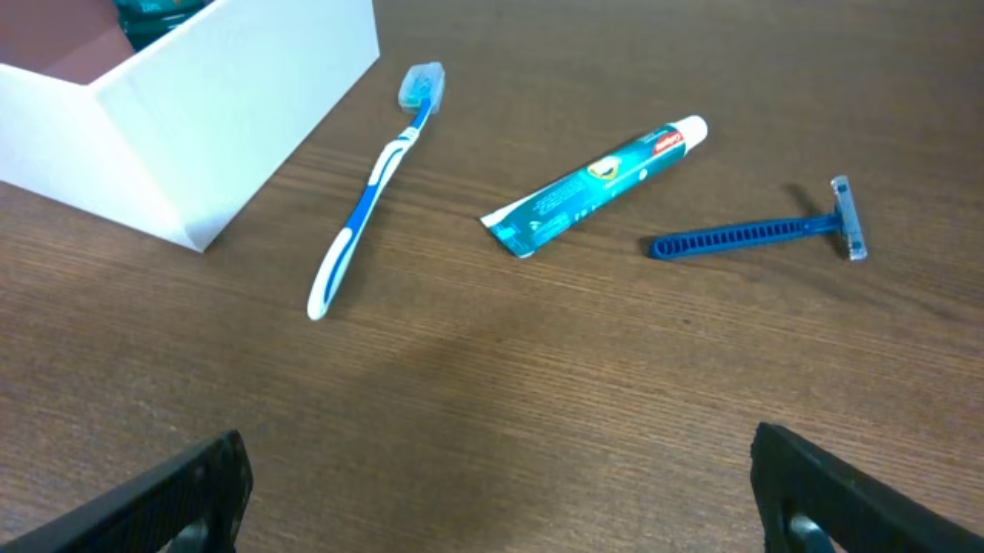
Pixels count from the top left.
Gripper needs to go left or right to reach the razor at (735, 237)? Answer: right
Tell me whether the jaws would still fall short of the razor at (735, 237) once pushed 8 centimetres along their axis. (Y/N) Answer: Y
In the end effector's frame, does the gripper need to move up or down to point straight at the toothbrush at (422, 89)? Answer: up
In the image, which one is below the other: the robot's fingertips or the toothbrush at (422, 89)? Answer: the robot's fingertips
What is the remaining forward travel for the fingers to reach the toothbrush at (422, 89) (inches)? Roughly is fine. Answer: 10 inches
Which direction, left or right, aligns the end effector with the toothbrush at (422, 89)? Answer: left
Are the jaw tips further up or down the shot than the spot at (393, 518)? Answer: up
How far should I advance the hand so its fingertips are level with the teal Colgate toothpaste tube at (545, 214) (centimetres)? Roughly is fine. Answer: 17 centimetres
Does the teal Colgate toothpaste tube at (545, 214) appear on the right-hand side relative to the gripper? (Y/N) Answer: Y
